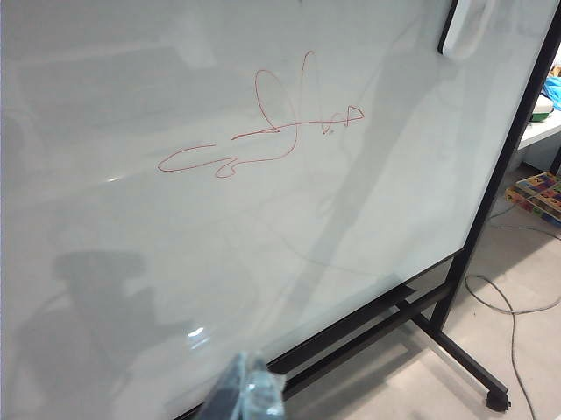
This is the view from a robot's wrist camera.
depth reading for the spot at [484, 339] (centimetres):
85
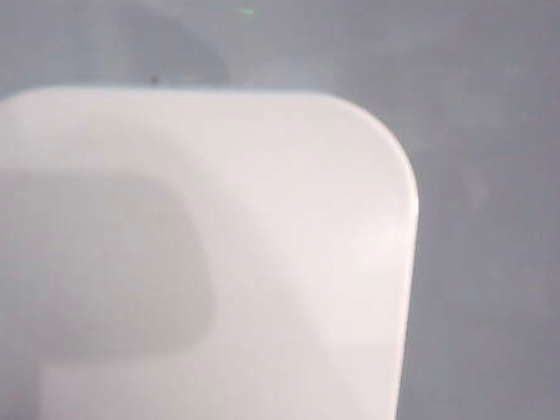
depth reading for the eraser seen at [183, 303] (centimetres):
8
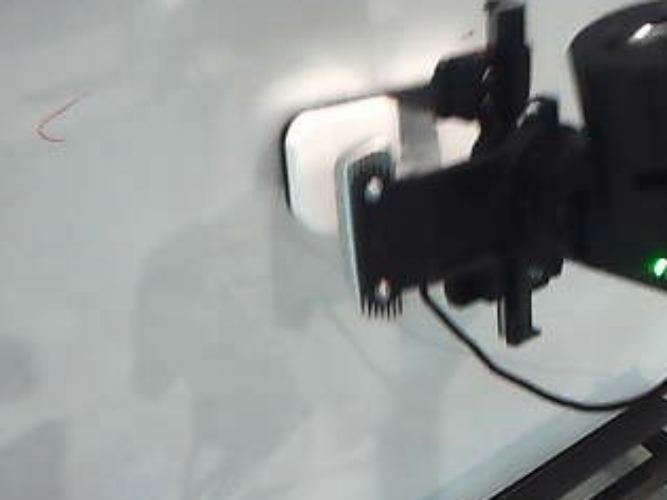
depth reading for the spot at [644, 240] (centimetres):
36
